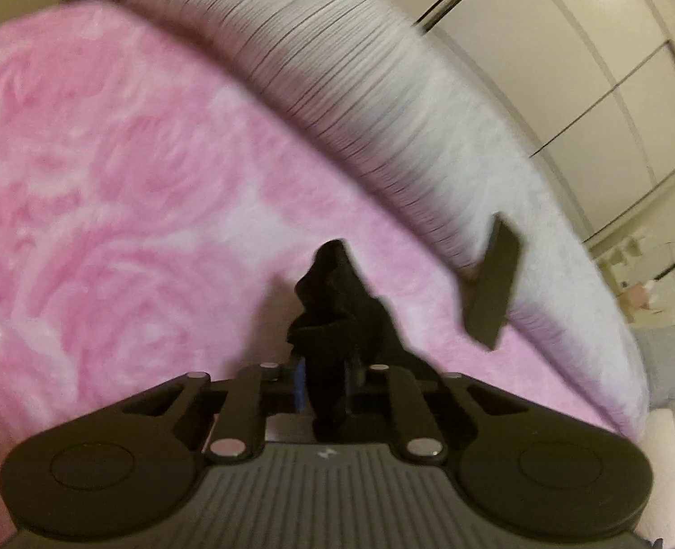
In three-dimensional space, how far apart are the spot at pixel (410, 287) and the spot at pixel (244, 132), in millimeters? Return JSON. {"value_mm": 208}
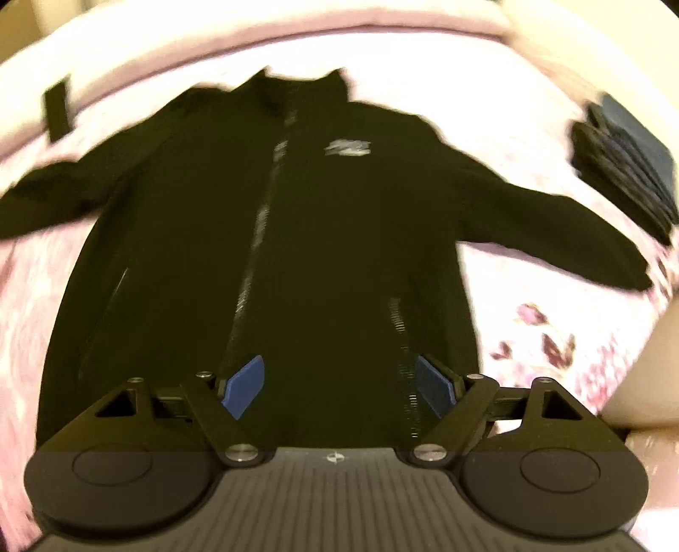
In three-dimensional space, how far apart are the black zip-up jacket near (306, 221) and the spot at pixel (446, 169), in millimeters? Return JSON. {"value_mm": 199}
